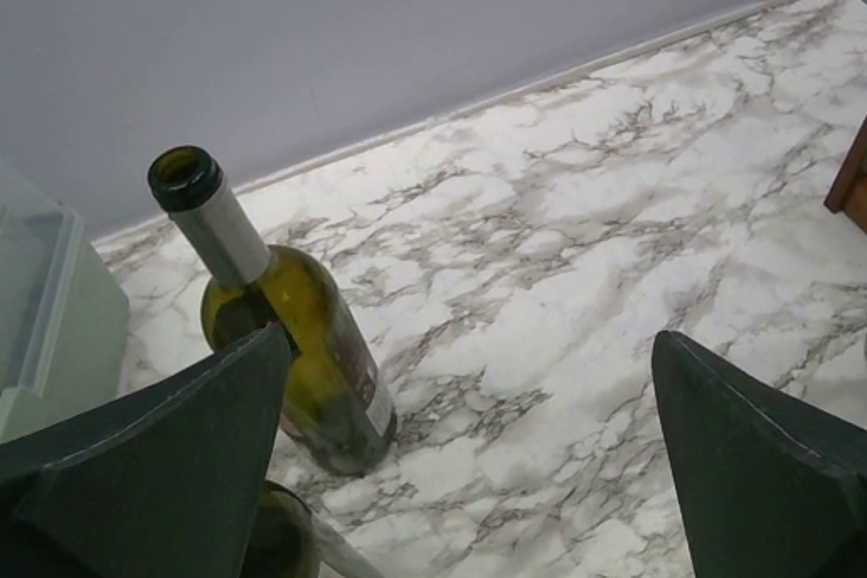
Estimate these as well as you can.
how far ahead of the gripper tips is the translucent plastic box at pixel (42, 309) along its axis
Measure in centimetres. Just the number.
18.2
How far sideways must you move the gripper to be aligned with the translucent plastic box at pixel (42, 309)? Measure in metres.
left: 0.306
